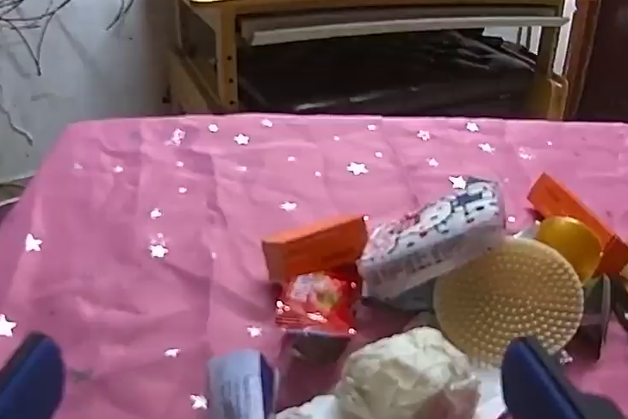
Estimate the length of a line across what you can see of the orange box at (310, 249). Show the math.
Actual size ≈ 5.7 cm
Opposite edges: (266, 261), (367, 235)
Size in pixels = sqrt((367 - 266)^2 + (261 - 235)^2) = 104 px
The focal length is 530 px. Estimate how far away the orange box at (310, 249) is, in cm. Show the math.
Depth = focal length * actual size / size in pixels = 530 * 5.7 / 104 = 29.0 cm
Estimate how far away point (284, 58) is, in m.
1.393
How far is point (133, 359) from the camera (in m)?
0.238
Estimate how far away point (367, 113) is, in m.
1.225
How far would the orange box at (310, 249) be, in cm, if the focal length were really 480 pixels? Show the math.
Depth = focal length * actual size / size in pixels = 480 * 5.7 / 104 = 26.3 cm
